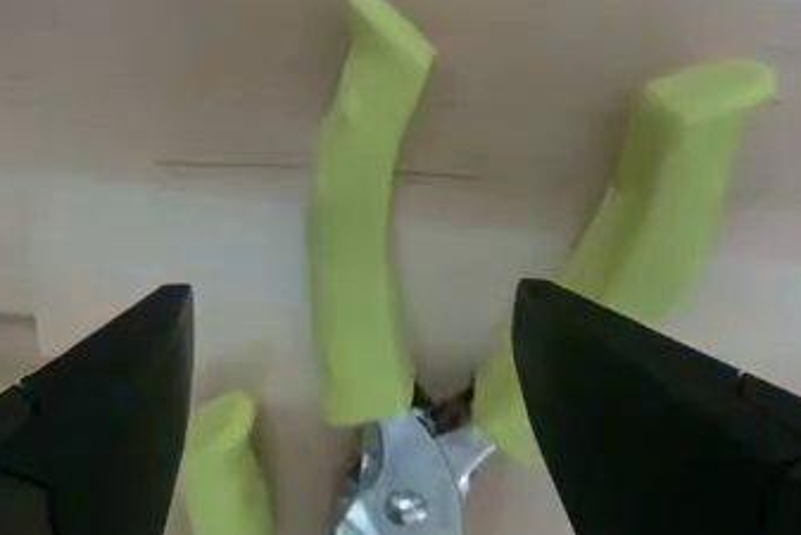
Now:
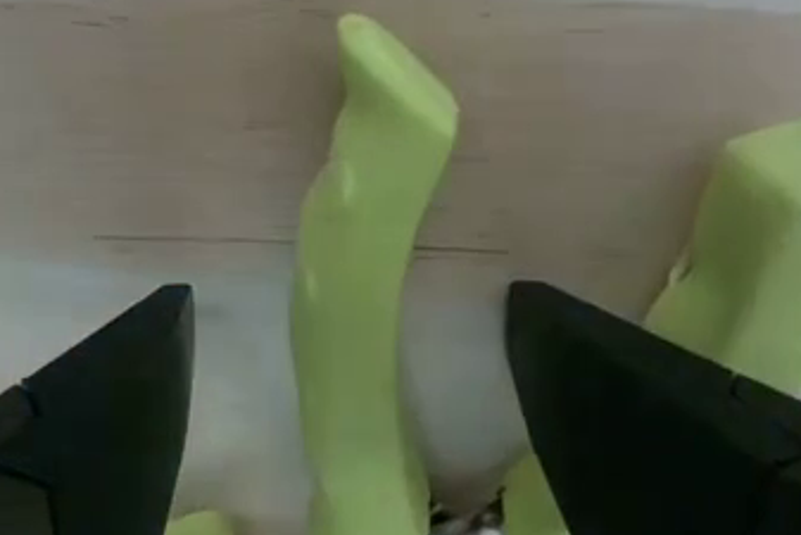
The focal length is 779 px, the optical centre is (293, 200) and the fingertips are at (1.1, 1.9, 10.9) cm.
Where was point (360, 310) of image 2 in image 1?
[358, 226]
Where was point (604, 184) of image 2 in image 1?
[549, 118]
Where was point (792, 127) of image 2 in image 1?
[686, 72]
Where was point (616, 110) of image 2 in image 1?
[557, 60]
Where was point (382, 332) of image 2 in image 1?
[376, 245]
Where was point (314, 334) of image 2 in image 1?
[325, 246]
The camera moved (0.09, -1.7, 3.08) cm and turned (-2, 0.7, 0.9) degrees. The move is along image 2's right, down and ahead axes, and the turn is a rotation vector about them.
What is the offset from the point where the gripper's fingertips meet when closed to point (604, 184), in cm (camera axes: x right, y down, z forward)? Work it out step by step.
Same point in image 1: (549, 118)
Lens distortion: small
Without the rotation = (549, 118) rotated by (2, -0.7, -0.9) degrees = (538, 87)
Parallax in y = 87 - 184 = -97 px
Pixels from centre = 87 - 200 = -113 px
Depth = (focal length * move down - pixels from centre * move ahead) / parallax = (779 * (-1.7) - (-113) * 3.08) / (-97) = (-1324.3 - (-348.04)) / (-97) = -976.26 / (-97) = 10.1 cm
Right of the camera = (x - centre x) * depth / focal length = (604 - 293) * 10.1 / 779 = 4.0 cm
Down from the camera = (y - centre y) * depth / focal length = (184 - 200) * 10.1 / 779 = -0.2 cm
From the fingertips = (right, down, depth) - fingertips = (4.0, -0.2, 10.1) - (1.1, 1.9, 10.9) = (2.9, -2.1, -0.8) cm
Between the fingers? no
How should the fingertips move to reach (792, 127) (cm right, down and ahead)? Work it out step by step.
Same point in image 1: (686, 72)
Lens distortion: small
Without the rotation = (686, 72) rotated by (2, -0.7, -0.9) degrees = (674, 39)
Parallax in x = 674 - 792 = -118 px
Pixels from centre = 674 - 293 = 381 px
Depth = (focal length * move right - pixels from centre * move ahead) / parallax = (779 * 0.09 - 381 * 3.08) / (-118) = (70.11 - 1173.48) / (-118) = -1103.37 / (-118) = 9.4 cm
Right of the camera = (x - centre x) * depth / focal length = (792 - 293) * 9.4 / 779 = 6.0 cm
Down from the camera = (y - centre y) * depth / focal length = (127 - 200) * 9.4 / 779 = -0.9 cm
From the fingertips = (right, down, depth) - fingertips = (6.0, -0.9, 9.4) - (1.1, 1.9, 10.9) = (4.9, -2.8, -1.5) cm
Between the fingers? no
